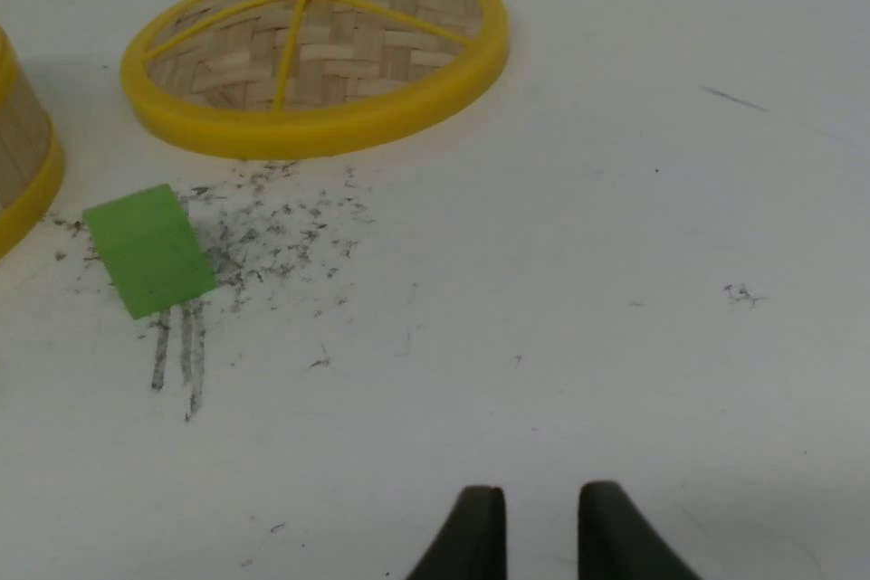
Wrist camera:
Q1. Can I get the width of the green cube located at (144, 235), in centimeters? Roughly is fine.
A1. about 4 centimeters

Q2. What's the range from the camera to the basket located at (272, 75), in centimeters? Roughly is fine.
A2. about 43 centimeters

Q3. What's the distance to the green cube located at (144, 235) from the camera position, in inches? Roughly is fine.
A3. about 13 inches

